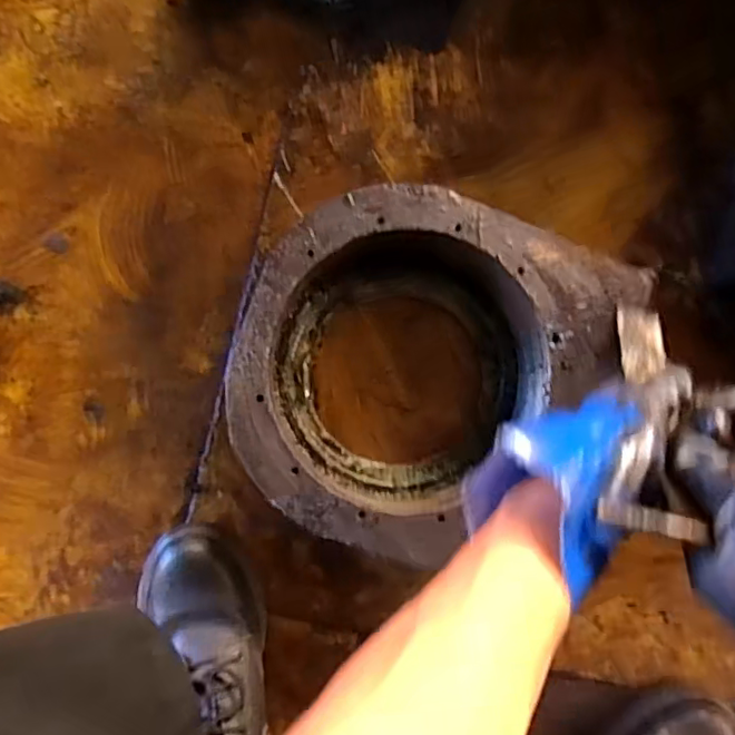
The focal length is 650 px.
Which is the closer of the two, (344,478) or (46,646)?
(46,646)

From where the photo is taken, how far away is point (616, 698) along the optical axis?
65.5 centimetres

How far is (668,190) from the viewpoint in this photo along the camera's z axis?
65.4 cm

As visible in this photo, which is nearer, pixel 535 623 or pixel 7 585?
pixel 535 623

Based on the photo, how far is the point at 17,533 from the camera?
1.971ft

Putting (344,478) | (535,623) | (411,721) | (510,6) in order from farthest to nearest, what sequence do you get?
1. (510,6)
2. (344,478)
3. (535,623)
4. (411,721)

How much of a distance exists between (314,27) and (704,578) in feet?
1.921

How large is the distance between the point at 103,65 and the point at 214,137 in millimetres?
127

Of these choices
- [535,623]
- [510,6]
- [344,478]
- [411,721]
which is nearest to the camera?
[411,721]

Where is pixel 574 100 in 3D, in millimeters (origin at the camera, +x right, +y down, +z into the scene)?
(211, -272, 663)

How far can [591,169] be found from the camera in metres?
0.659

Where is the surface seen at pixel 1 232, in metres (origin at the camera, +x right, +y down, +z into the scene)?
(-0.348, -0.129, 0.619)

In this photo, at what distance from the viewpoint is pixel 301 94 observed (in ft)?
2.110

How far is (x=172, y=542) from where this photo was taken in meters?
0.584

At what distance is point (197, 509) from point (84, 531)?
0.108 m

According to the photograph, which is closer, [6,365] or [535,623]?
[535,623]

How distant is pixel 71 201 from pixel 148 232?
0.078 m

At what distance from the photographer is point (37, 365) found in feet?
2.034

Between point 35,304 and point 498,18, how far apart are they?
53.7 cm

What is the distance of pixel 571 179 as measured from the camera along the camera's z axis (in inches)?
25.97

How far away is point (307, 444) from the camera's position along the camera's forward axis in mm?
594

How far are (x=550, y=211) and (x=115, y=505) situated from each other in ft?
1.686

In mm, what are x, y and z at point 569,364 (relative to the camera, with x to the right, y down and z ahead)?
(164, -2, 528)
